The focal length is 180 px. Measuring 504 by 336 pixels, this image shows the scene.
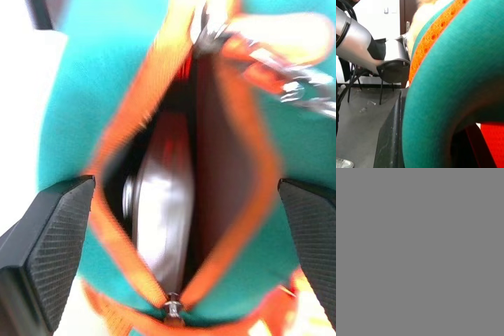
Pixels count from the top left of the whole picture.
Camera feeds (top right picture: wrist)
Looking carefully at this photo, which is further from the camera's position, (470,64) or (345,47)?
(345,47)

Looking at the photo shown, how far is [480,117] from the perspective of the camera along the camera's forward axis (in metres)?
0.062

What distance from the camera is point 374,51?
313 millimetres

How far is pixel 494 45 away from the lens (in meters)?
0.045

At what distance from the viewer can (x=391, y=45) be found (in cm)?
34.9

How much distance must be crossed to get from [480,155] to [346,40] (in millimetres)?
273

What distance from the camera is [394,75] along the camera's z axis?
0.343m

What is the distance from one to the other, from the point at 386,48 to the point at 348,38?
0.081m

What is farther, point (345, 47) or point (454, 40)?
point (345, 47)

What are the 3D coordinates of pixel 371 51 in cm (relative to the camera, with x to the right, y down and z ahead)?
(-8.6, -5.7, 30.9)

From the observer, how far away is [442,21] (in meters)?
0.061

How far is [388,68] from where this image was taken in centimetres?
33.0

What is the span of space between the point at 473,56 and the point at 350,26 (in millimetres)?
280

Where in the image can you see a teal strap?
(456, 107)

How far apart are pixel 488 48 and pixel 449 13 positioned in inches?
0.84

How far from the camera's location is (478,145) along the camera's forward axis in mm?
65

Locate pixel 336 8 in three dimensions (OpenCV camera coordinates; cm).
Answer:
(-13.0, -11.8, 26.7)
